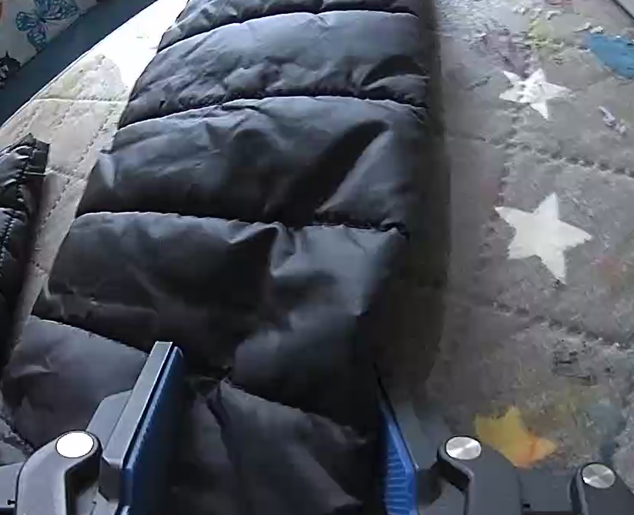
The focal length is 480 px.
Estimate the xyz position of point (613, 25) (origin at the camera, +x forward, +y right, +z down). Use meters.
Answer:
(0.144, 0.119, -0.087)

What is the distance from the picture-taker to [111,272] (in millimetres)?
134

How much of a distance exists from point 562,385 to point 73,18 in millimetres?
1555

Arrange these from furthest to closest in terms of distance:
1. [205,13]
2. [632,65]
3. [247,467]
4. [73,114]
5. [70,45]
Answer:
[70,45] > [73,114] > [205,13] > [632,65] > [247,467]

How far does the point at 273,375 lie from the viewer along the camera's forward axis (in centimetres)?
10.6

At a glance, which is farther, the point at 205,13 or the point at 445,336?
the point at 205,13

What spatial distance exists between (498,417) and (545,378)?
0.053 ft

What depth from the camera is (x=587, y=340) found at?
0.368 ft

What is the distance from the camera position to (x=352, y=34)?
14.5cm

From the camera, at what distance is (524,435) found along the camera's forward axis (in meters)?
0.11

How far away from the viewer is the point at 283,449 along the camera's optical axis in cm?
9.9

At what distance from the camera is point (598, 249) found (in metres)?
0.12

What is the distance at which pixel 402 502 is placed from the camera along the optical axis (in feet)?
0.26

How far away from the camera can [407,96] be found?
0.13m

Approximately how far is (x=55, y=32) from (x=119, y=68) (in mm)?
1307

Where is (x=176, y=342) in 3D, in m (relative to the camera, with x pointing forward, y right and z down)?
(0.120, -0.036, 0.023)

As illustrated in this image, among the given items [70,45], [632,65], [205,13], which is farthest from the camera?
[70,45]

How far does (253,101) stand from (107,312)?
0.08m

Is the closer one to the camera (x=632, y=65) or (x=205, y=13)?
(x=632, y=65)

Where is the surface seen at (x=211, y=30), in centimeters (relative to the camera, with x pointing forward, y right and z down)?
(17.6, -4.1, -9.2)

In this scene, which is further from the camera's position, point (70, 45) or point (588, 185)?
point (70, 45)

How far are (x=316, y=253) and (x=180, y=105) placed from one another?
0.08 m

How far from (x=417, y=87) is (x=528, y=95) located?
0.152ft
